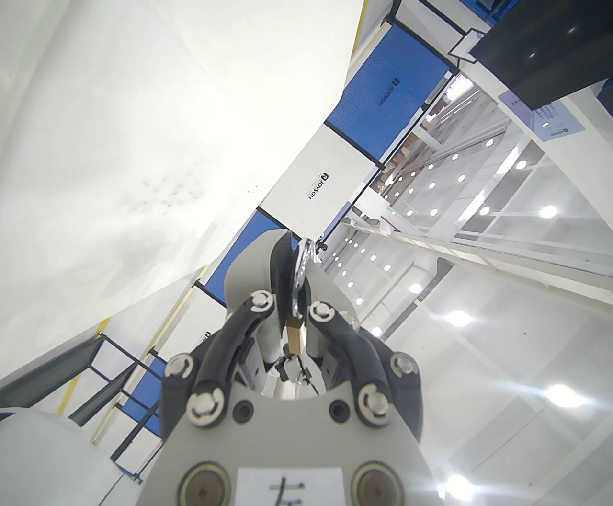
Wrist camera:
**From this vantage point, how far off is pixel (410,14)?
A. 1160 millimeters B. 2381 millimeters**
B. 2381 millimeters

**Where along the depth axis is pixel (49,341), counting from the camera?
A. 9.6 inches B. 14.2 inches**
A. 9.6 inches

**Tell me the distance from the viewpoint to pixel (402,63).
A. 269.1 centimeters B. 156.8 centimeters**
A. 269.1 centimeters

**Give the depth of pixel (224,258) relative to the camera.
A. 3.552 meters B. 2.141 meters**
A. 3.552 meters

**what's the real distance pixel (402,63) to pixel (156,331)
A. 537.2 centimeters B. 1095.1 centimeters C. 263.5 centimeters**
A. 537.2 centimeters

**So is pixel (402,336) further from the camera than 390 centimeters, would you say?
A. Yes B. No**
A. Yes

